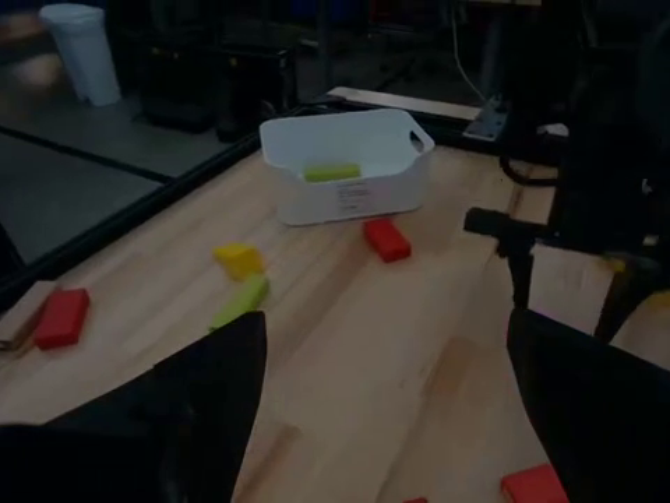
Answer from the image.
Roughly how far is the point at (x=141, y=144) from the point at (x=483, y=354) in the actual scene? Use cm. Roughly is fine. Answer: 294 centimeters
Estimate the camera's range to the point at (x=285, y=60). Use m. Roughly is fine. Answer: 2.47 meters
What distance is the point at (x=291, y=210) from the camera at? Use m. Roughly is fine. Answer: 0.53 meters
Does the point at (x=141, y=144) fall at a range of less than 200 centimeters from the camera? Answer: no
